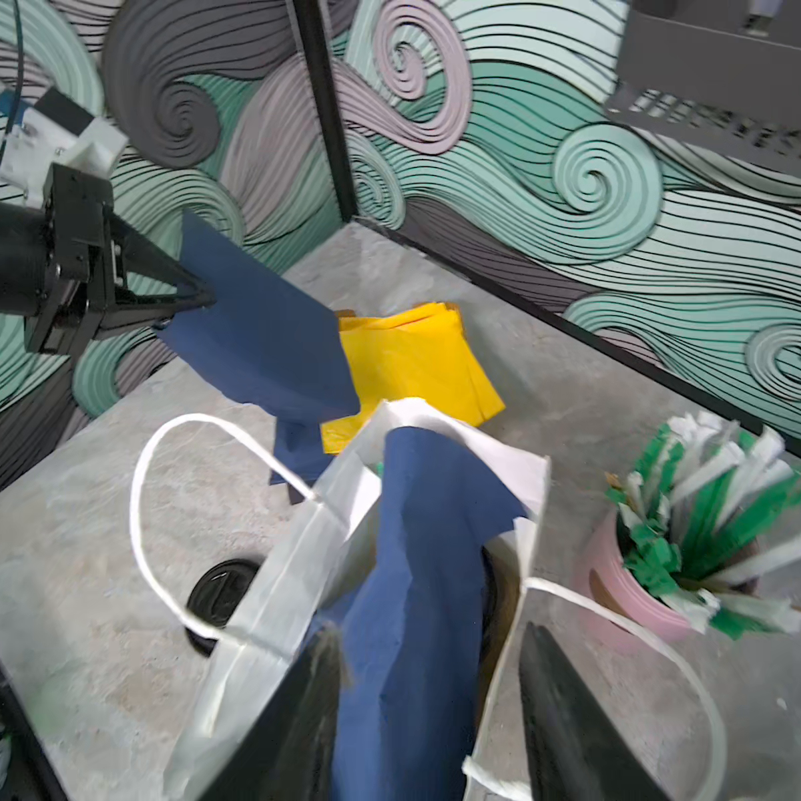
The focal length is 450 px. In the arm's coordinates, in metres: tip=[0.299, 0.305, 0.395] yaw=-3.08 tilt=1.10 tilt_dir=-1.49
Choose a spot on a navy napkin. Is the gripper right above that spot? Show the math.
Navy napkin: pixel (266, 332)
Going straight down, the gripper lands at: (435, 709)
Error right in the picture ≈ -0.134 m
Error up in the picture ≈ 0.246 m
Picture right, in the arm's axes = (cos(yaw), sin(yaw)) = (cos(-3.08), sin(-3.08)) = (-0.998, -0.062)
Picture up, in the arm's axes = (-sin(yaw), cos(yaw)) = (0.062, -0.998)
Move = error right × picture right + error up × picture up = -0.134 × (-0.998, -0.062) + 0.246 × (0.062, -0.998) = (0.149, -0.237) m
Goal = tip + move = (0.299, 0.305) + (0.149, -0.237) = (0.448, 0.068) m
Distance to move = √(0.149² + (-0.237)²) = 0.280 m
Lined up (within 0.02 m)? 0.280 ≥ 0.02, so no
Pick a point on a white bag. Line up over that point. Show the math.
White bag: pixel (495, 451)
Going straight down, the gripper lands at: (435, 709)
Error right in the picture ≈ 0.039 m
Error up in the picture ≈ 0.119 m
Picture right, in the arm's axes = (cos(yaw), sin(yaw)) = (cos(-3.08), sin(-3.08)) = (-0.998, -0.062)
Picture up, in the arm's axes = (-sin(yaw), cos(yaw)) = (0.062, -0.998)
Move = error right × picture right + error up × picture up = 0.039 × (-0.998, -0.062) + 0.119 × (0.062, -0.998) = (-0.032, -0.121) m
Goal = tip + move = (0.299, 0.305) + (-0.032, -0.121) = (0.267, 0.184) m
Distance to move = √((-0.032)² + (-0.121)²) = 0.125 m
Lined up to begin with (within 0.02 m)? 0.125 ≥ 0.02, so no
